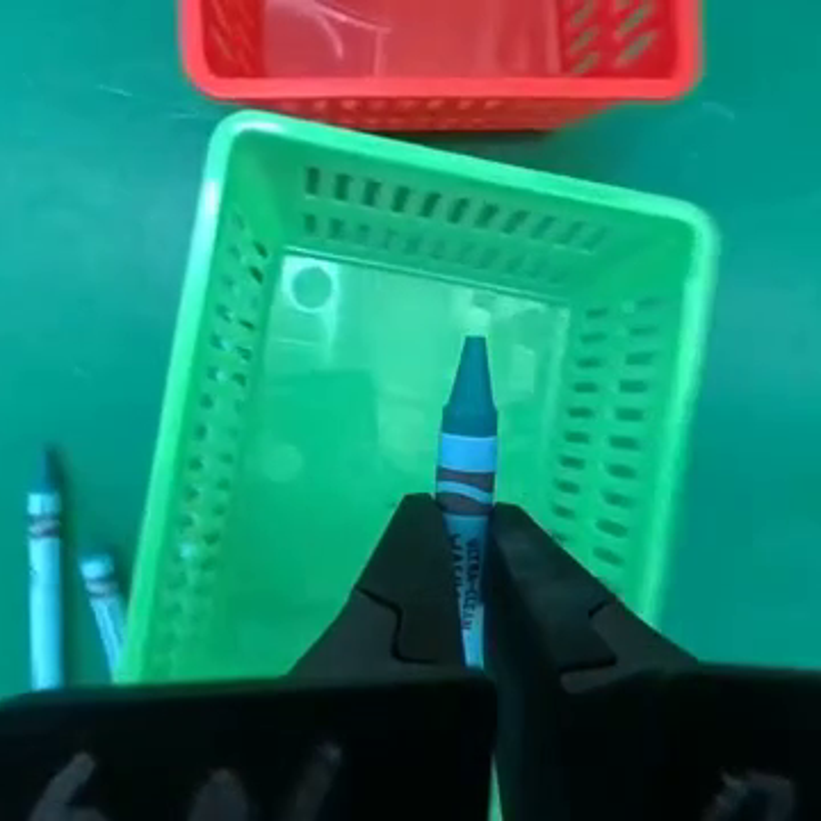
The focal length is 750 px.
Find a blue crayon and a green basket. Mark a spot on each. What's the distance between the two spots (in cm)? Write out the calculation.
Blue crayon: pixel (466, 466), depth ≈ 9.9 cm
Green basket: pixel (639, 411), depth ≈ 17.4 cm
Gap in the image plane ≈ 4.9 cm
Depth gap = 17.4 − 9.9 = 7.5 cm
Distance = √(gap in the image plane² + depth gap²) = √(4.9² + 7.5²) = 9.0 cm
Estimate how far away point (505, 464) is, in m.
0.211
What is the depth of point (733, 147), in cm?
22.1
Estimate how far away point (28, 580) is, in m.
0.203
